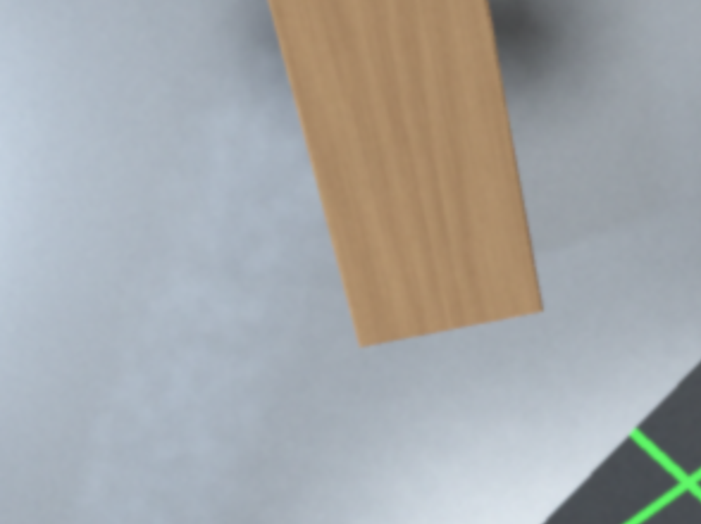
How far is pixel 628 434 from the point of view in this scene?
278 millimetres

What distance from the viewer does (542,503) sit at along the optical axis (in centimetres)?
28.8

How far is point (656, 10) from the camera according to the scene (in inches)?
9.02

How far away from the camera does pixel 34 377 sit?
10.67 inches

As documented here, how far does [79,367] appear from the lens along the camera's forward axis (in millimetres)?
270

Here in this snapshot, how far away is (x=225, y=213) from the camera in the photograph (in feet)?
0.822

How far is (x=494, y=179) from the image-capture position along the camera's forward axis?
217 millimetres

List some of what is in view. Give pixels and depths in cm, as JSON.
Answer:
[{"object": "block", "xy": [406, 122], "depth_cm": 21.2}]

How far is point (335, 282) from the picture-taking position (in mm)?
259
